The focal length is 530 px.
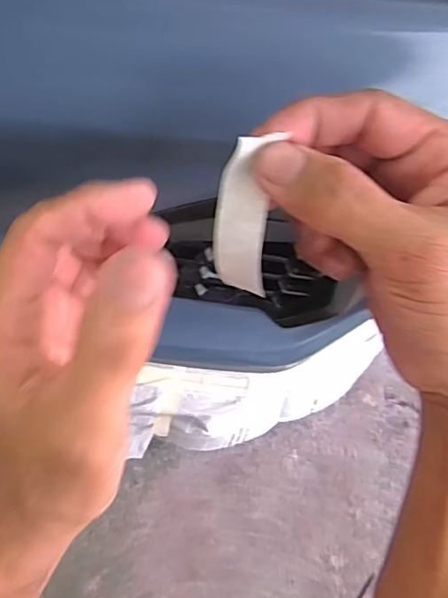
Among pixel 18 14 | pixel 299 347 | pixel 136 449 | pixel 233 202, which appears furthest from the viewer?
pixel 136 449

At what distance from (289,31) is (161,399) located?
15.87 inches

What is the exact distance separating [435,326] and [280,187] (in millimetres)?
72

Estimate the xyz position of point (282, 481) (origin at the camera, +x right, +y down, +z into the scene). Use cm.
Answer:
(7.6, 24.7, 75.2)

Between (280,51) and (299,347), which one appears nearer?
(280,51)

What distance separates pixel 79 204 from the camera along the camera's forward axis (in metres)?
0.19

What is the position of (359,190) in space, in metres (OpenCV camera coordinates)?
(0.045, -0.037, 0.184)

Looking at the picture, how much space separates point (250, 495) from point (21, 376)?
23.76 inches

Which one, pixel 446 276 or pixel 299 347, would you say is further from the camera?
pixel 299 347

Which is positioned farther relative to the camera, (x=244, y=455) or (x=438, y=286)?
(x=244, y=455)

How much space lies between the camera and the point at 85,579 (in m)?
0.64

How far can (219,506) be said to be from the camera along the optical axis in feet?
2.33

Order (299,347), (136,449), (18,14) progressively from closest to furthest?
(18,14), (299,347), (136,449)

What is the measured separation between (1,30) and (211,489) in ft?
2.00

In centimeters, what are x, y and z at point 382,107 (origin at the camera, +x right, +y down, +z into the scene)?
(5.7, -7.1, 19.9)

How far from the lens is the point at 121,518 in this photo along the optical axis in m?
0.68

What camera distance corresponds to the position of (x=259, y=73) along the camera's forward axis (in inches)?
10.44

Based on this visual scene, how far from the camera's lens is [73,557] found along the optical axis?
645mm

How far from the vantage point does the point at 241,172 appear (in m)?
0.20

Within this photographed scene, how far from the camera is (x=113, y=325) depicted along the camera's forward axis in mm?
167

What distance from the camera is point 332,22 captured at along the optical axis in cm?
25.6

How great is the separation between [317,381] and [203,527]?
0.782 ft

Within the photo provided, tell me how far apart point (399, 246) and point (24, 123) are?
0.21 m
